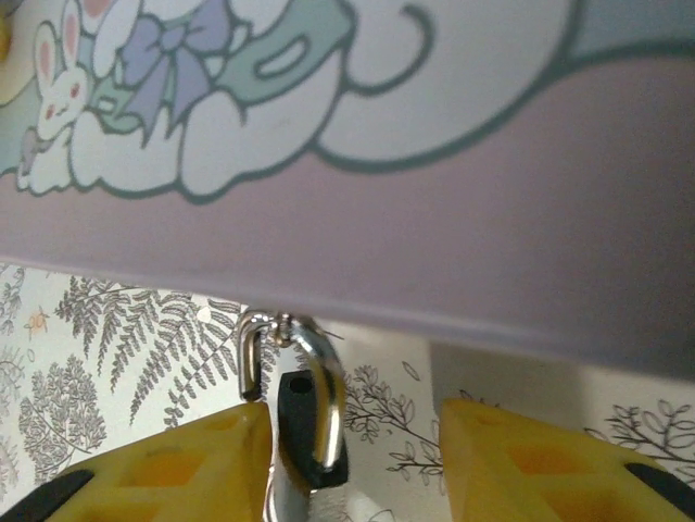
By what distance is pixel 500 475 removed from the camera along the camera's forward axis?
0.202 feet

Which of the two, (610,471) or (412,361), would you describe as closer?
(610,471)

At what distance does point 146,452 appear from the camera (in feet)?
0.230

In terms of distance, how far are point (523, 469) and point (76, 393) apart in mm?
185

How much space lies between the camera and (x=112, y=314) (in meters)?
0.176

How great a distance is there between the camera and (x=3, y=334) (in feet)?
0.754

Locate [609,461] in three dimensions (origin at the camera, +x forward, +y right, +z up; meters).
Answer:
(0.064, 0.040, -0.031)

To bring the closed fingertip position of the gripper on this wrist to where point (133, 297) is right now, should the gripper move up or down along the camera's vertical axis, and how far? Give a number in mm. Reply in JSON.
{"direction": "up", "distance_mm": 21}

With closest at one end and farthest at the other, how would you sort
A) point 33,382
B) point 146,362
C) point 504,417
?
point 504,417 → point 146,362 → point 33,382

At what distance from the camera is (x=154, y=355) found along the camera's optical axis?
0.157 meters

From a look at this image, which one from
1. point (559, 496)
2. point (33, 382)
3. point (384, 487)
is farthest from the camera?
point (33, 382)

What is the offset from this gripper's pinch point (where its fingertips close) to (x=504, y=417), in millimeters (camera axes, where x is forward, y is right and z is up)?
(-14, 28, 6)

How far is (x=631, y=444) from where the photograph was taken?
7.8 cm

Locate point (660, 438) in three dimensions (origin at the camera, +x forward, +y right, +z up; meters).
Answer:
(0.076, 0.056, -0.032)

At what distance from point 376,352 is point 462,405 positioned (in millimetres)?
29

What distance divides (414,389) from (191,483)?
0.055 meters

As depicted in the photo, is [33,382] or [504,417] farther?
[33,382]

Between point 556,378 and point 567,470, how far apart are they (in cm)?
2.3

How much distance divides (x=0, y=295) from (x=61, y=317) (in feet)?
0.249

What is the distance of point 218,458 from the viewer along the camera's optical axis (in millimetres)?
68

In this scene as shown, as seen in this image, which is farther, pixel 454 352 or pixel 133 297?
pixel 133 297

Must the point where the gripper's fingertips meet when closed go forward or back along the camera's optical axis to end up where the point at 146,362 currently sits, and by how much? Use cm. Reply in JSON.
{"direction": "forward", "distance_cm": 6.6}

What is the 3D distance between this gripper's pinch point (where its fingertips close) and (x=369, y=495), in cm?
2.5

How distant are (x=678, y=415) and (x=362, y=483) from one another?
0.069 metres

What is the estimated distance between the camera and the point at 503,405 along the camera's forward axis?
0.298ft

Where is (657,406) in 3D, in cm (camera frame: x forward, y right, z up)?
(7.7, 5.6, -2.7)

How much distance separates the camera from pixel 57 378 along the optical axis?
0.629ft
